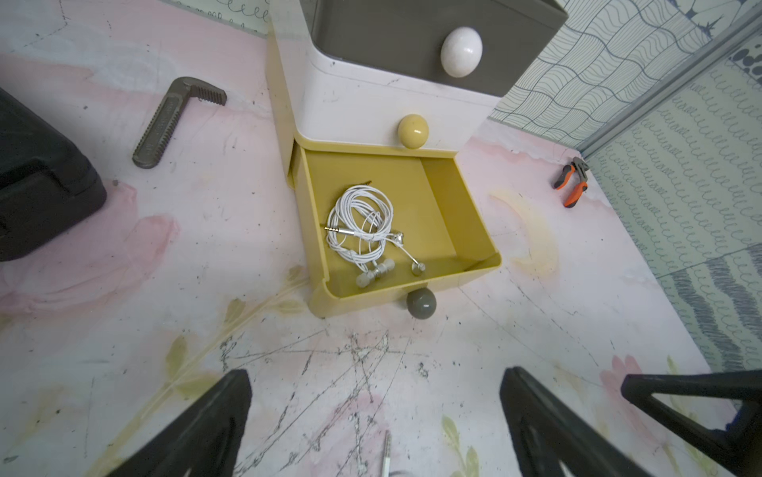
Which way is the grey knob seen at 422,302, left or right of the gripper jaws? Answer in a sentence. To line up with the grey knob seen at 422,302, the gripper must shift right.
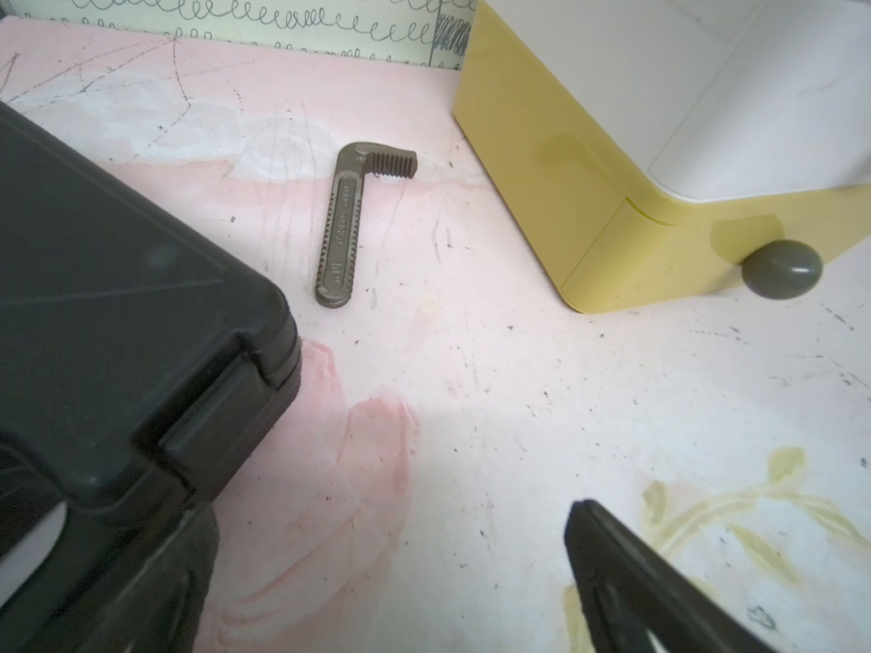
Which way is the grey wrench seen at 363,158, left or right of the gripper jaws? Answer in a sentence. To line up with the grey wrench seen at 363,158, the gripper must shift left.
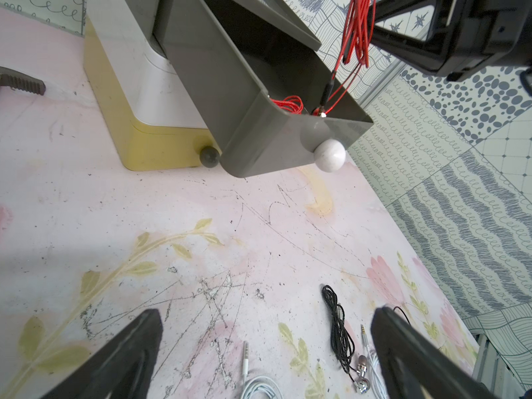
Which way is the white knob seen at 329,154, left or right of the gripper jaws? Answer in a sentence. To line up with the white knob seen at 329,154, the gripper must shift right.
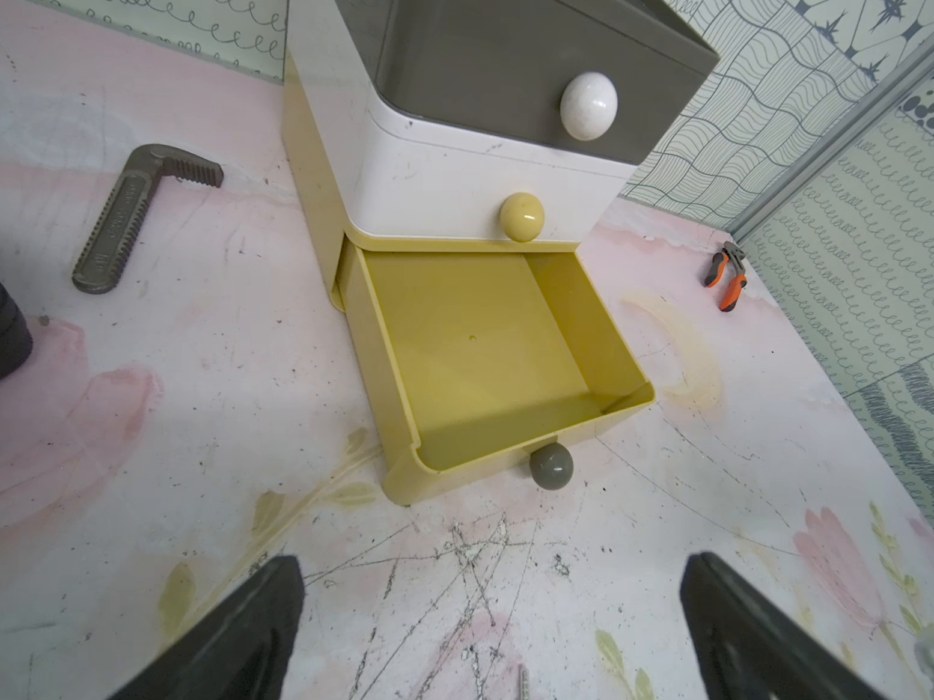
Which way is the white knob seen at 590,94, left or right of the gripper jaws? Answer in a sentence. To line up with the white knob seen at 590,94, the gripper must shift right.
